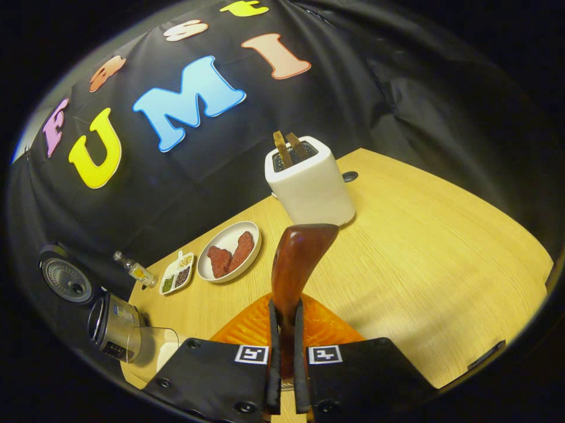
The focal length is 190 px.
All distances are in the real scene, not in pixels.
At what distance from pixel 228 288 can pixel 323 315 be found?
319 millimetres

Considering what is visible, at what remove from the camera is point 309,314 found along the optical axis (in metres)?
0.099

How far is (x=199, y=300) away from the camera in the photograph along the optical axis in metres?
0.363

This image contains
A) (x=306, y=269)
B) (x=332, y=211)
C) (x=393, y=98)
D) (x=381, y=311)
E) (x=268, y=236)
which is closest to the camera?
(x=306, y=269)

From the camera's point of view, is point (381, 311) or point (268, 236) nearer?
point (381, 311)

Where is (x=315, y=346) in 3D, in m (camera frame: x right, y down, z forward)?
(0.014, 0.069, 0.063)

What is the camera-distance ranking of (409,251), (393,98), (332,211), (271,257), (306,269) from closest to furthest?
(306,269)
(409,251)
(332,211)
(271,257)
(393,98)

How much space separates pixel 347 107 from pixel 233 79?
43.2 centimetres

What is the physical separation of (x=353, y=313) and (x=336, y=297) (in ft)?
0.133

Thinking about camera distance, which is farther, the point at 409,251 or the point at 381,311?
the point at 409,251

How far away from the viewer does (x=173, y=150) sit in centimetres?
54.1

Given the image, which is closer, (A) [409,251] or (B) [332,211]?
(A) [409,251]

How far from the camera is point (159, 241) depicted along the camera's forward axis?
679mm

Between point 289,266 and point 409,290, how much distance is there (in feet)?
0.678

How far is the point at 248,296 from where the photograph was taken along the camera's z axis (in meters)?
0.316

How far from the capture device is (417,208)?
0.282m

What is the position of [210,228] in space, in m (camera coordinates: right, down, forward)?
(-0.288, 0.075, 0.707)

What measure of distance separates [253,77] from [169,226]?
714mm

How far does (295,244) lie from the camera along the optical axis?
3.45 inches

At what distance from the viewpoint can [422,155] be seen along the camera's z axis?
0.576m

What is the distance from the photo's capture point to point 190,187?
617 mm

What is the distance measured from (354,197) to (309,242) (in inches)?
13.98

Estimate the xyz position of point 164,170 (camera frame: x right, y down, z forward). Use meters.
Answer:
(-0.427, -0.172, 0.565)
